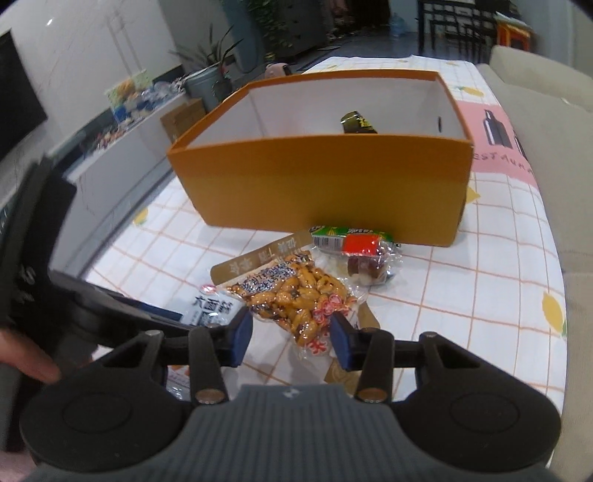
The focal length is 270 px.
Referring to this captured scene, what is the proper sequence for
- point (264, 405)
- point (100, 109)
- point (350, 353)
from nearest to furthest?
point (264, 405)
point (350, 353)
point (100, 109)

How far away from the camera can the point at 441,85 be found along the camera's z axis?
0.865 ft

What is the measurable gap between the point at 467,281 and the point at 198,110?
5.989 feet

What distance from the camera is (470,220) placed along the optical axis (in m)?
0.258

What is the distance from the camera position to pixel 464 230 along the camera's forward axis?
0.828 feet

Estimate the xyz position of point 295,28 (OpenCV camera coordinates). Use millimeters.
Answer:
(49, -2565, 2464)

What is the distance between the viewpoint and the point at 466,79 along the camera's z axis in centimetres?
54.8

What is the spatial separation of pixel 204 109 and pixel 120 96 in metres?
0.616

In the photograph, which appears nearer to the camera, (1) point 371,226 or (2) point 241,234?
(1) point 371,226

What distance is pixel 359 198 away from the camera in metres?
0.237

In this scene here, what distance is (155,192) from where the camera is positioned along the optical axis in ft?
4.404

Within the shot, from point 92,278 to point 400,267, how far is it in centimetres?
42.4

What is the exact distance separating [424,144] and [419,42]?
340.6 centimetres

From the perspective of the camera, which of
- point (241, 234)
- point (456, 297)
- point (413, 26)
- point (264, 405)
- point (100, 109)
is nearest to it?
point (264, 405)

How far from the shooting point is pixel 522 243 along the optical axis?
220 mm

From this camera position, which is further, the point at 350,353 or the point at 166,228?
the point at 166,228

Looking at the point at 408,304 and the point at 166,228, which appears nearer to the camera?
the point at 408,304

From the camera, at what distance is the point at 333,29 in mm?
3489

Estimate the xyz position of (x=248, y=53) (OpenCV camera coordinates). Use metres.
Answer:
(-0.460, -2.113, 2.416)

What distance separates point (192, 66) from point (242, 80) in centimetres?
67.6

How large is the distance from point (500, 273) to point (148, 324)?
11.26 inches

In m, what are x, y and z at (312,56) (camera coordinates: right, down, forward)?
(0.255, -2.414, 2.847)

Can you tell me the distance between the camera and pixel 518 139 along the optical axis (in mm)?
348
